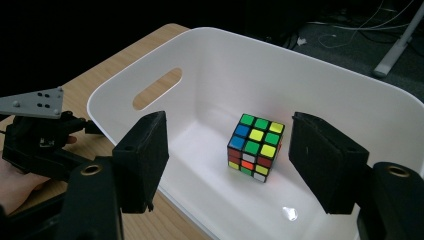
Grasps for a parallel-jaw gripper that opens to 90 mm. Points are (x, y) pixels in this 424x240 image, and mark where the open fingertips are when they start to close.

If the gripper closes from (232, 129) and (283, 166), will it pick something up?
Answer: Yes

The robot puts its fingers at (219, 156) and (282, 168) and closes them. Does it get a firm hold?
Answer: Yes

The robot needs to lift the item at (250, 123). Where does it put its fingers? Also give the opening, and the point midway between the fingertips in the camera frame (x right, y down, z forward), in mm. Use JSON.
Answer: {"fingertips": [[227, 139], [284, 158]], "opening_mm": 78, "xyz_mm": [58, 38, 288]}

